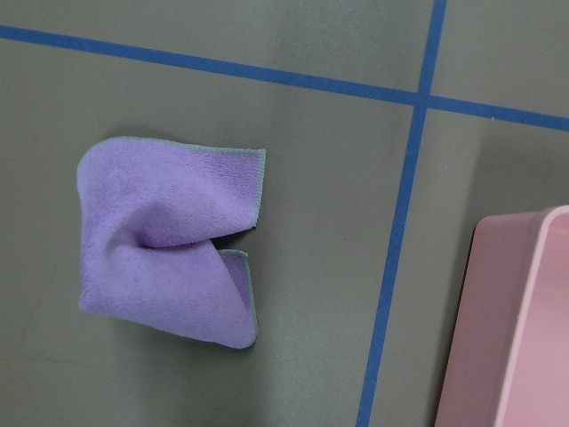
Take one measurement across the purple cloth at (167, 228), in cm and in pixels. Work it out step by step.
True size ≈ 13.7 cm
Edge pixels: (163, 329), (172, 142)
Size in the image = √((172 - 163)² + (329 - 142)²) = 187 px
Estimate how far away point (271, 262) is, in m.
0.333
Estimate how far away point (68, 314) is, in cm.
34.0
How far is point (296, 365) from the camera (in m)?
0.336
